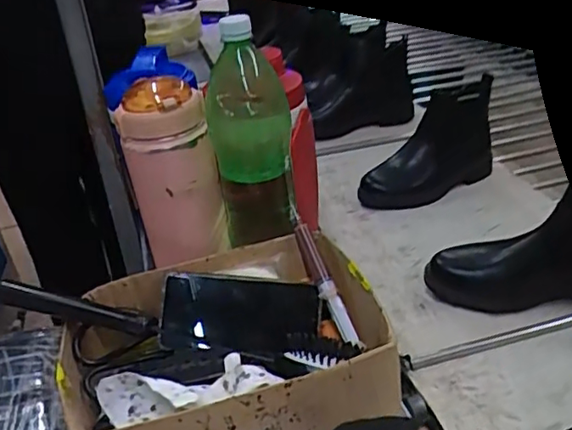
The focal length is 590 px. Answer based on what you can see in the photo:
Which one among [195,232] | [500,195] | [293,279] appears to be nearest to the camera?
[293,279]

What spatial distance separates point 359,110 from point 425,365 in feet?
2.265

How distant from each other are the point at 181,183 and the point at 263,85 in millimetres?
140

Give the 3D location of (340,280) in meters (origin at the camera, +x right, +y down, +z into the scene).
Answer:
(0.055, 0.066, 0.592)

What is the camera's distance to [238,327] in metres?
0.605

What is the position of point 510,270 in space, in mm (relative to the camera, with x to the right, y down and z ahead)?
(257, 64, 671)

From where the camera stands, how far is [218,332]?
1.971 ft

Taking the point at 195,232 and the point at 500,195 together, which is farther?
the point at 500,195

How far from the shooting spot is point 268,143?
0.626 meters

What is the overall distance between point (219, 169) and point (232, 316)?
0.511 ft

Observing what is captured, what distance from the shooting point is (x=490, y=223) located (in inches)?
33.63

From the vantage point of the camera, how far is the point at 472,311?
695mm

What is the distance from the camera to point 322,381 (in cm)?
46.8

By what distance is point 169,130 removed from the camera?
1.929ft

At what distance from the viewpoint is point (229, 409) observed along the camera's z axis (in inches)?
17.76

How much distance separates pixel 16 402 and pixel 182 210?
0.922 ft

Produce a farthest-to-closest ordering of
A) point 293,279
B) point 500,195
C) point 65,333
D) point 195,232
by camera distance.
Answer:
point 500,195 → point 195,232 → point 293,279 → point 65,333

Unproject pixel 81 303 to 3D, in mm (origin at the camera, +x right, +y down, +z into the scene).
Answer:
(-188, 81, 537)

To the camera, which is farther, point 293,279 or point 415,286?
point 415,286

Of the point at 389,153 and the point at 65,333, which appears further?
the point at 389,153

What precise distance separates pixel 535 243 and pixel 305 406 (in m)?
0.346

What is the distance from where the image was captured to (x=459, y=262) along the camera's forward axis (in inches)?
27.07

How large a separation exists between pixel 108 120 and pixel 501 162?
2.169 ft
